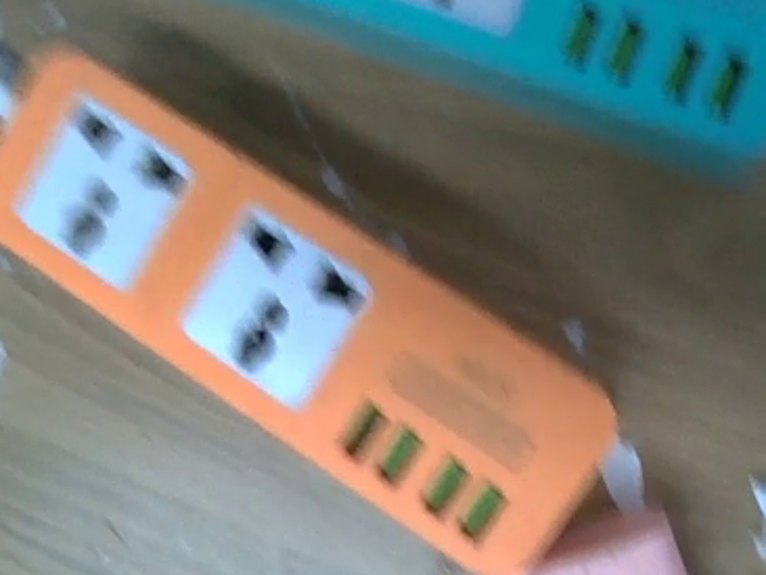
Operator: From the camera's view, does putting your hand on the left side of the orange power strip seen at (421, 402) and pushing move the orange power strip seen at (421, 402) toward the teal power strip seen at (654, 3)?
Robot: yes
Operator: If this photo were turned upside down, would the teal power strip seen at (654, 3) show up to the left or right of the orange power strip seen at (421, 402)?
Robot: left
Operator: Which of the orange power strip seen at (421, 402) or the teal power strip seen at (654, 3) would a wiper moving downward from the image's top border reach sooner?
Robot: the teal power strip
